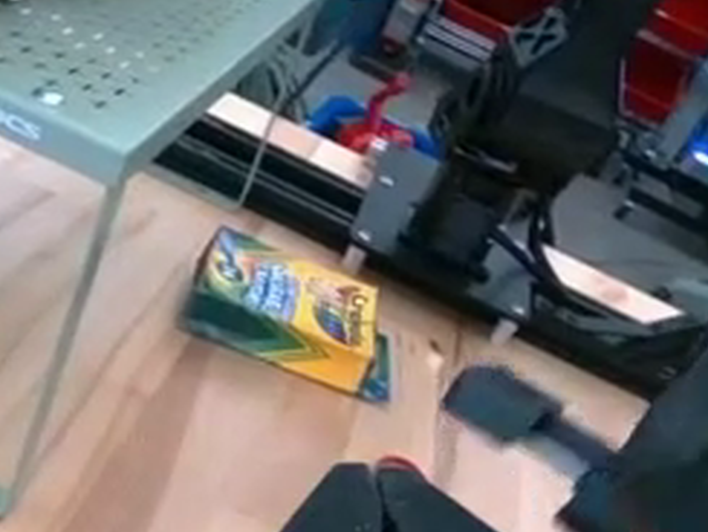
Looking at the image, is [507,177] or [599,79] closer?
[599,79]

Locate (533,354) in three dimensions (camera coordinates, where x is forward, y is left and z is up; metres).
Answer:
(0.609, -0.114, -0.058)

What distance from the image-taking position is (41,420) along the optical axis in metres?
0.312

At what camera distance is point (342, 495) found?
0.308 ft

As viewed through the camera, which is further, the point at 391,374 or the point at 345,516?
the point at 391,374

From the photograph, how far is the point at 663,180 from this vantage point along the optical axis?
377.9cm

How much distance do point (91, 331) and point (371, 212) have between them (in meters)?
0.248

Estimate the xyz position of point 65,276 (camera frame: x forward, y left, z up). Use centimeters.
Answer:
(46.4, 14.6, -0.5)

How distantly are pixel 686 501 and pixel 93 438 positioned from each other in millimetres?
230

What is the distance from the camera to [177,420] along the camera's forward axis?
1.340 feet

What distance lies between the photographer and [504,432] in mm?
329

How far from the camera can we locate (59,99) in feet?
0.877

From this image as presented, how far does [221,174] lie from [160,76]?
0.976 feet

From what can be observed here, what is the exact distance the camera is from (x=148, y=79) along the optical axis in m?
0.312

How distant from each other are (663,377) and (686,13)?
354.3 cm

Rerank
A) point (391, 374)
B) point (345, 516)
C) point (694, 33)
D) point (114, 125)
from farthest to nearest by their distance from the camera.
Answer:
point (694, 33) > point (391, 374) > point (114, 125) > point (345, 516)

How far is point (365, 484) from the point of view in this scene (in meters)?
0.097

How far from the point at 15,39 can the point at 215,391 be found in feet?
0.652

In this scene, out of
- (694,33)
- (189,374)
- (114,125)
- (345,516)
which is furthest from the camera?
(694,33)

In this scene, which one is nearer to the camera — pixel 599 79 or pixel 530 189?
pixel 599 79

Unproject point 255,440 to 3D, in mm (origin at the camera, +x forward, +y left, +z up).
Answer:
(419, 45, -80)

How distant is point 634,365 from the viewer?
2.028 ft

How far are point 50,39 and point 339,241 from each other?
324mm
